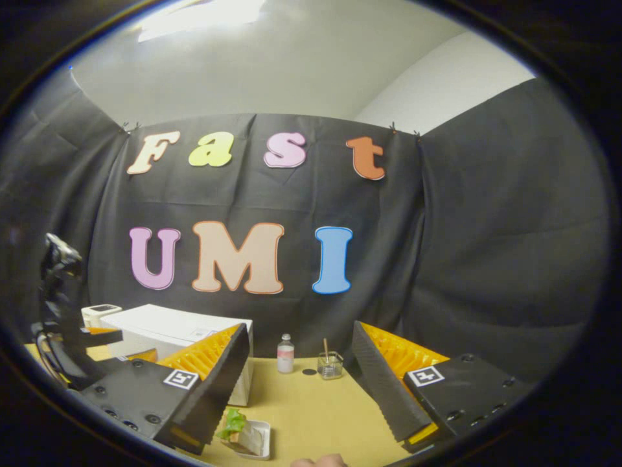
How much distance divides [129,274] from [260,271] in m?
0.661

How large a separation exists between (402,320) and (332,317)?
387 mm

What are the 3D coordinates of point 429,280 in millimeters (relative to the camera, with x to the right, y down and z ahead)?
(534, 233, 802)

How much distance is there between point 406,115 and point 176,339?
180.4cm

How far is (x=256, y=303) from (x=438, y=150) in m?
1.177

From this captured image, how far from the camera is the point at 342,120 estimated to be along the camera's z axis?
3.354ft

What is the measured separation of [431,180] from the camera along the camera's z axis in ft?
2.895

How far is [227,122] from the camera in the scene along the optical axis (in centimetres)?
94.5

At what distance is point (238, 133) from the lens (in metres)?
0.928

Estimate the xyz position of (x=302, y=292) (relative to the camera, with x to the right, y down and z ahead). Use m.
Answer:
(-0.031, 0.271, 0.819)

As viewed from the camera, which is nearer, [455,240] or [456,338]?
[456,338]

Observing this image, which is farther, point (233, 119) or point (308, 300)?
point (233, 119)

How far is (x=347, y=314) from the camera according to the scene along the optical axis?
826 millimetres

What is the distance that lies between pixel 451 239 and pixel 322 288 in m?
0.595

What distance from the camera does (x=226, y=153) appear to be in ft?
2.922

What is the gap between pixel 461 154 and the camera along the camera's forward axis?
2.258 ft

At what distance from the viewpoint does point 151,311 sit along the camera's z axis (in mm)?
545

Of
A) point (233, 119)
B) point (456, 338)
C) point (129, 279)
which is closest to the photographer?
point (456, 338)

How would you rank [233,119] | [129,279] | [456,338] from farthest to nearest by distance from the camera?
[233,119]
[129,279]
[456,338]

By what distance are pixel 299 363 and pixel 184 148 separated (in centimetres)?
130.5

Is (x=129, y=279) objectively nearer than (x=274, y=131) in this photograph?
Yes

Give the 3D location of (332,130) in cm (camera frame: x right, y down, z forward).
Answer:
(12.0, -63.4, 99.8)

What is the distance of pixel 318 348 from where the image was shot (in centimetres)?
79.5
